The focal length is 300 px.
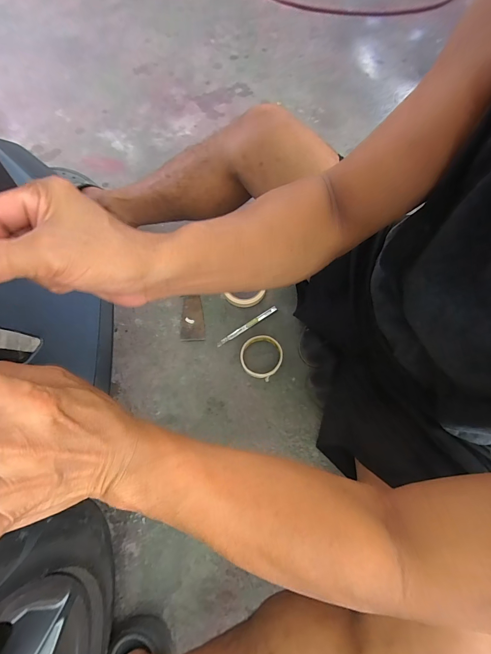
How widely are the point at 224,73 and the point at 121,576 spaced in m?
1.325

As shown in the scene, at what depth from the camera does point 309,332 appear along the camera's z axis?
61.9cm

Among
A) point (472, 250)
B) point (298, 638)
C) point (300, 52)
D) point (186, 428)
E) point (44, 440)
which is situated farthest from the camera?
point (300, 52)

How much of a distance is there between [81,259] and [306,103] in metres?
1.009

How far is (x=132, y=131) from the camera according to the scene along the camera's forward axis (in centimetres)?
85.6

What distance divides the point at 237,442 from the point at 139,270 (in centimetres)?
44.8

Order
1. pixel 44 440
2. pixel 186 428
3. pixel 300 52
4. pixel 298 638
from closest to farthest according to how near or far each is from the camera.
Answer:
1. pixel 44 440
2. pixel 298 638
3. pixel 186 428
4. pixel 300 52

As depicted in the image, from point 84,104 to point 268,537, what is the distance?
1.176 metres

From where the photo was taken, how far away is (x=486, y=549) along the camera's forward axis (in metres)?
0.171

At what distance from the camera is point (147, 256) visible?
0.211 meters

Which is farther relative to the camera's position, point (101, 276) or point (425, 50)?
point (425, 50)

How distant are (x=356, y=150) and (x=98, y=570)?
1.770 feet

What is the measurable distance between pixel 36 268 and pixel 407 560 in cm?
29.2

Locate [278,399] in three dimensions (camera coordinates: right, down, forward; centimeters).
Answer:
(6.5, 14.4, 59.7)

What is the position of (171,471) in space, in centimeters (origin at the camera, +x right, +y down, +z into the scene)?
(-5.3, 10.4, 21.5)

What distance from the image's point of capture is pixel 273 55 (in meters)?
1.025

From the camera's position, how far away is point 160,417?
58.6 cm

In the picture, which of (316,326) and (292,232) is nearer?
(292,232)

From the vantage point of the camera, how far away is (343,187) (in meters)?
0.281

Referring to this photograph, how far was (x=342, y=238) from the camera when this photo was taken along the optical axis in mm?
319

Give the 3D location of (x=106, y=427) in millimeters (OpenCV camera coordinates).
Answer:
(-98, 71, 213)

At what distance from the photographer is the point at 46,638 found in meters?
0.309

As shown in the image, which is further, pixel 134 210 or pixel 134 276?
pixel 134 210
